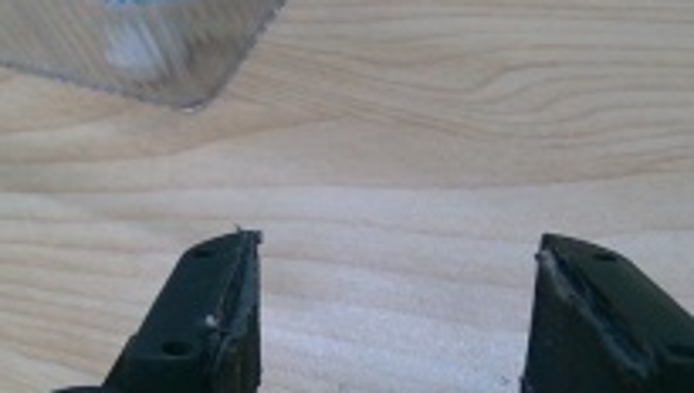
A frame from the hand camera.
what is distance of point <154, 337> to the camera 8 centimeters.
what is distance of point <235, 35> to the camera 21 centimeters.
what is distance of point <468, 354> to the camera 15 centimeters.
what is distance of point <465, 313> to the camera 16 centimeters.
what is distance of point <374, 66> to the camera 21 centimeters.
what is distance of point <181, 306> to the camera 8 centimeters.
